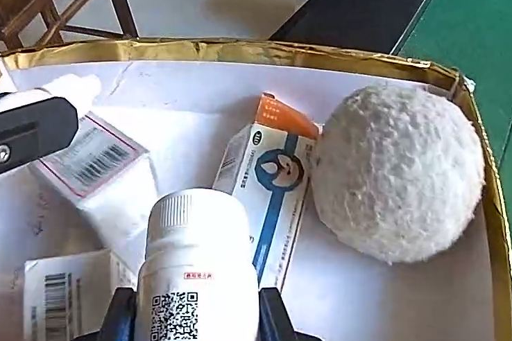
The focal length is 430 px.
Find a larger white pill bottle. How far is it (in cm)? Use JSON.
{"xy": [194, 286], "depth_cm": 10.0}
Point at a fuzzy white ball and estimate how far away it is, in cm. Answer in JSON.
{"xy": [398, 174], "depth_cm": 12.4}
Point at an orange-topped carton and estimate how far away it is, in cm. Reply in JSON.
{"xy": [269, 157], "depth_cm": 17.3}
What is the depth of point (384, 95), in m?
0.135
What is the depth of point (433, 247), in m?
0.134
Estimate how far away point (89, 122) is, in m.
0.169
